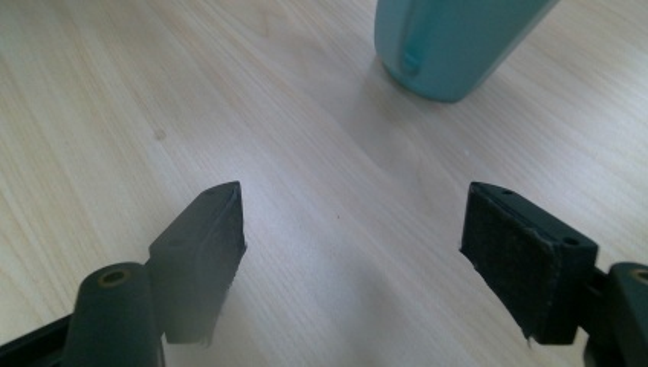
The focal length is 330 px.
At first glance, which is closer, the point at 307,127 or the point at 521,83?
the point at 307,127

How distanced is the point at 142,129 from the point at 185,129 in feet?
0.066

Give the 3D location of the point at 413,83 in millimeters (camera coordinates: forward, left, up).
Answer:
(193, -52, 58)

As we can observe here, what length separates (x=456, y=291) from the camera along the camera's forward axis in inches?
5.71

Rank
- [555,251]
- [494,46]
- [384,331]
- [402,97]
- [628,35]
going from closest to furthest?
1. [555,251]
2. [384,331]
3. [494,46]
4. [402,97]
5. [628,35]

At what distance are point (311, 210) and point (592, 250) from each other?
0.106 meters

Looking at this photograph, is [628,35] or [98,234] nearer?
[98,234]

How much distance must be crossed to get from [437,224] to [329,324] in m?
0.070

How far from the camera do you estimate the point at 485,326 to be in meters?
0.140

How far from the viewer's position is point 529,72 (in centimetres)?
22.8

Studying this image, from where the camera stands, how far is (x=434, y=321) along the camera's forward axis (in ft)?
0.452

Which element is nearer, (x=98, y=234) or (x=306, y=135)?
(x=98, y=234)

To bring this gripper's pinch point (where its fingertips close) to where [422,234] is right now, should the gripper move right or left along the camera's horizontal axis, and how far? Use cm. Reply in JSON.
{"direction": "right", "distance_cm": 3.8}

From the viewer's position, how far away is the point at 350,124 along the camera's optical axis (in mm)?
183

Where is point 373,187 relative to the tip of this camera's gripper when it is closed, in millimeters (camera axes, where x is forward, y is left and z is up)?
(53, -16, 4)

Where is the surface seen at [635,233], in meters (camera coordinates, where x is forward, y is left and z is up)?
(0.174, -0.164, -0.026)

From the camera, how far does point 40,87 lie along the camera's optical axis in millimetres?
166

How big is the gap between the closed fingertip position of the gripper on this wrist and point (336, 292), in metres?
0.047

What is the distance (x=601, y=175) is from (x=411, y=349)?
0.156 meters

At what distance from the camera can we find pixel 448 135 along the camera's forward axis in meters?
0.189

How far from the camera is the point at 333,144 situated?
0.572 ft

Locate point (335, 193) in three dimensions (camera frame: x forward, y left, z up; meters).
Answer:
(0.160, -0.006, -0.005)

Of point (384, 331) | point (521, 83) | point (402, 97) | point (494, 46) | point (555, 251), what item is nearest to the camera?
point (555, 251)

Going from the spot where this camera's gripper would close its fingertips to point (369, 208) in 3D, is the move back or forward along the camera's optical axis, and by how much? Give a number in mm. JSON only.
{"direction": "forward", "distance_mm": 46}

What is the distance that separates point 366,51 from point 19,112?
0.620 feet

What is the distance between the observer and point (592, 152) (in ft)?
0.652

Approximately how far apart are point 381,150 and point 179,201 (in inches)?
4.02
